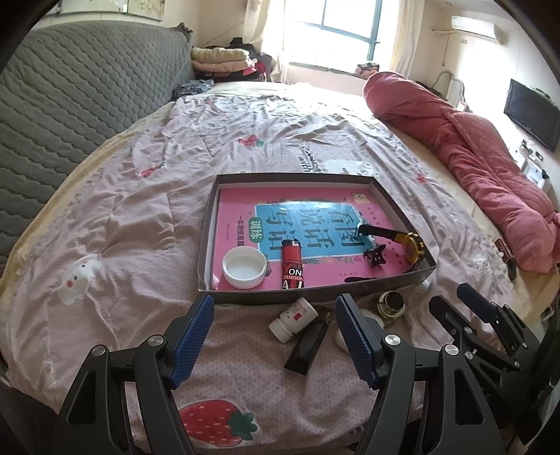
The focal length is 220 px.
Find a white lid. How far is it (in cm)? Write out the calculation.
Pixel: (244, 267)
Edge pixels: (222, 264), (266, 270)
Size in pixels = sqrt((266 - 222)**2 + (270 - 264)**2) = 44 px
Actual size ~ 5.1 cm
Depth = focal length * actual size / size in pixels = 220 * 5.1 / 44 = 25.5 cm
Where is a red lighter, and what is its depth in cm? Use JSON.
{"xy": [292, 265], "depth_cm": 25.2}
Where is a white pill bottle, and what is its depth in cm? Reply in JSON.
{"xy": [293, 319], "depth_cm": 20.1}
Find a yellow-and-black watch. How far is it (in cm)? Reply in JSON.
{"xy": [415, 246], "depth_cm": 25.4}
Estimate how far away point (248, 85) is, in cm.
127.1
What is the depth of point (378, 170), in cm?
49.0
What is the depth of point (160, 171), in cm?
38.6
